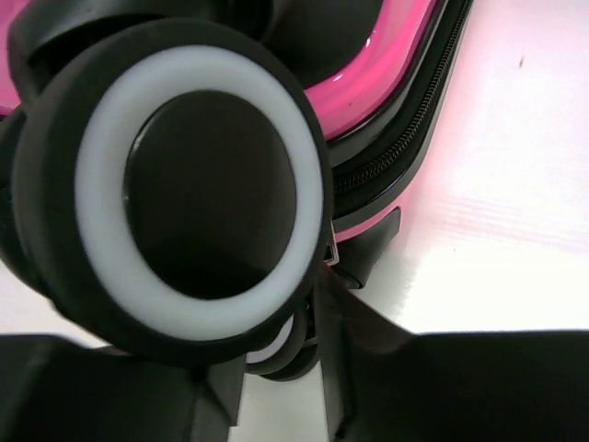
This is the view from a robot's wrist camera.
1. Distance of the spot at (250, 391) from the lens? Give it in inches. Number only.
8.5
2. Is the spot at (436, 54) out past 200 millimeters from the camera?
nope
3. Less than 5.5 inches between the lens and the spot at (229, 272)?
yep
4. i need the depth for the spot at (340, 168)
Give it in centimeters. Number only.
13.4
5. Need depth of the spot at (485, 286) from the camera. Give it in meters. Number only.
0.216
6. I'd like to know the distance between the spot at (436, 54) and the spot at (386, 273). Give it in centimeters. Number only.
13.2
